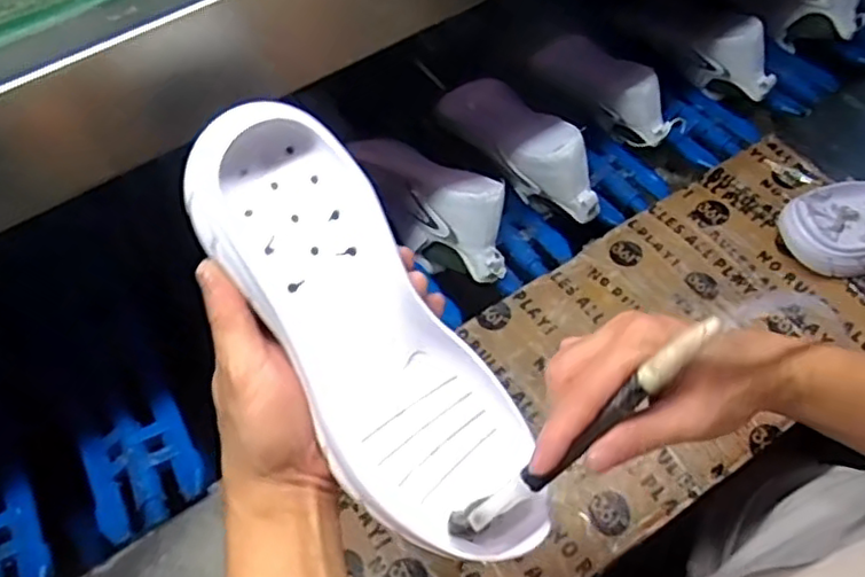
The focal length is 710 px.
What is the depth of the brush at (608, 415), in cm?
37.3
